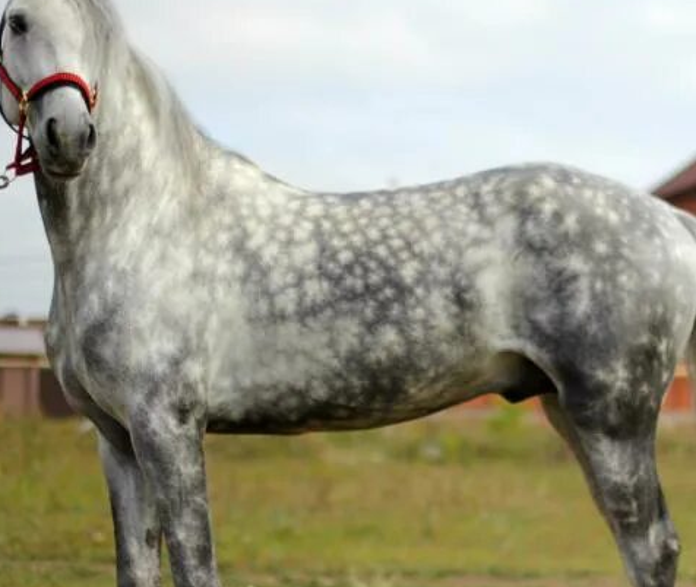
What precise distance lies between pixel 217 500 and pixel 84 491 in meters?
2.34

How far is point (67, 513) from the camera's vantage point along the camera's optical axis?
670 inches

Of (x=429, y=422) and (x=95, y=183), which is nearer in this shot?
(x=95, y=183)

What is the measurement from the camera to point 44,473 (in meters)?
19.6

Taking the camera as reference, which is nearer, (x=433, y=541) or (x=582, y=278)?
(x=582, y=278)

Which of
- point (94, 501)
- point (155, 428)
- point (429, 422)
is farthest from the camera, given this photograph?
point (429, 422)

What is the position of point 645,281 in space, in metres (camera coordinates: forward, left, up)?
(6.36, -1.09, 0.05)

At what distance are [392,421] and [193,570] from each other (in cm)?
93

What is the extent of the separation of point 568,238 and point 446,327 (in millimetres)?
555

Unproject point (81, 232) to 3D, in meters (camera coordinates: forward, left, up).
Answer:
(6.43, 0.98, 0.22)

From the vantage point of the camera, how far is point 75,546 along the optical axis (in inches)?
578

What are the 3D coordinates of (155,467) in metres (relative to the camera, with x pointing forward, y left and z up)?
(6.15, 0.68, -0.62)

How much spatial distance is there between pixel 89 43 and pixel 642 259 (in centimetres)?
215

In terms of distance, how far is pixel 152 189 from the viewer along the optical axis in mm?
6459

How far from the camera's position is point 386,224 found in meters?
6.45

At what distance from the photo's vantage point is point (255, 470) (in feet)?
82.5

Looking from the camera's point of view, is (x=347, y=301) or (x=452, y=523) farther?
(x=452, y=523)

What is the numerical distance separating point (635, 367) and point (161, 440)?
173 cm

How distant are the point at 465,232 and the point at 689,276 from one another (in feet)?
2.83

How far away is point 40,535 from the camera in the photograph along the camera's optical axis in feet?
49.8

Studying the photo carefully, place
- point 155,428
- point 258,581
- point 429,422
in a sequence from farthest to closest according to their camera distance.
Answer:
point 429,422 > point 258,581 > point 155,428

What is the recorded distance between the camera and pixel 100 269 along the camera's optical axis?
6.32 meters

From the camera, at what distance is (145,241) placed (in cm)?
636
